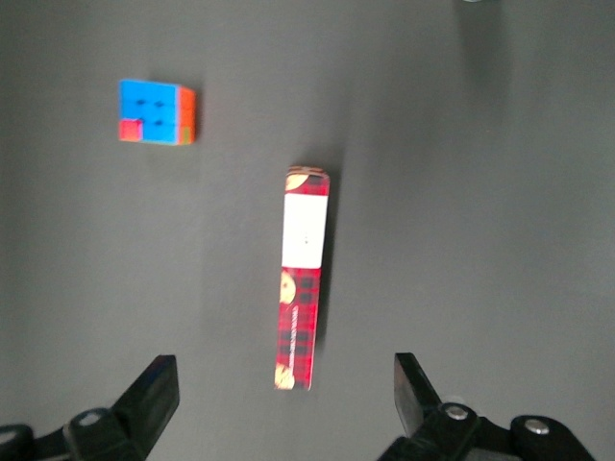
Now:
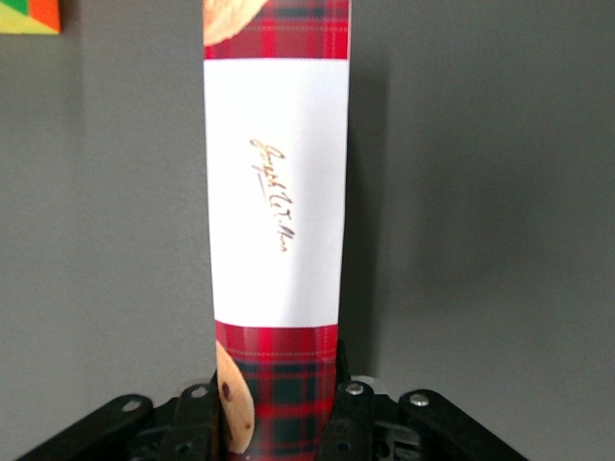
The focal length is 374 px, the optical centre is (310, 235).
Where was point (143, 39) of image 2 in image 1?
[229, 144]
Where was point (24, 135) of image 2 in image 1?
[172, 180]
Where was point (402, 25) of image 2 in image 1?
[337, 147]
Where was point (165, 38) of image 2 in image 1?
[239, 144]
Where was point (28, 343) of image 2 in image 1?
[166, 270]
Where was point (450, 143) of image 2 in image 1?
[354, 195]
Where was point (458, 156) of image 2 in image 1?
[357, 200]
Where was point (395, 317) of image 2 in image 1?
[329, 263]
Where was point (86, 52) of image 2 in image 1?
[204, 147]
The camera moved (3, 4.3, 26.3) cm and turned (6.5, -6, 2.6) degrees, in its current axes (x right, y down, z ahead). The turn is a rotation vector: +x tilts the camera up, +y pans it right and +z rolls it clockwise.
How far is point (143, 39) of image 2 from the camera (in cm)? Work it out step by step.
Match in image 1: (229, 144)
Lens distortion: small
Corrected for the turn = (229, 144) rotated by (-6.5, 6, -2.6) degrees = (268, 192)
Disparity in y = 192 - 39 = 153 px
Pixels from centre = 192 - 235 = -43 px
Depth = (focal length * move down - pixels from centre * move ahead) / disparity = (374 * 4.3 - (-43) * 26.3) / 153 = (1608.2 - (-1130.9)) / 153 = 2739.1 / 153 = 17.9 cm
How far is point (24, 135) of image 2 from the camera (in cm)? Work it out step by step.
Match in image 1: (172, 180)
Lens distortion: small
Corrected for the turn = (172, 180) rotated by (-6.5, 6, -2.6) degrees = (215, 229)
Disparity in x = 215 - 24 = 191 px
Pixels from centre = 215 - 310 = -95 px
Depth = (focal length * move right - pixels from centre * move ahead) / disparity = (374 * 3 - (-95) * 26.3) / 191 = (1122 - (-2498.5)) / 191 = 3620.5 / 191 = 19.0 cm
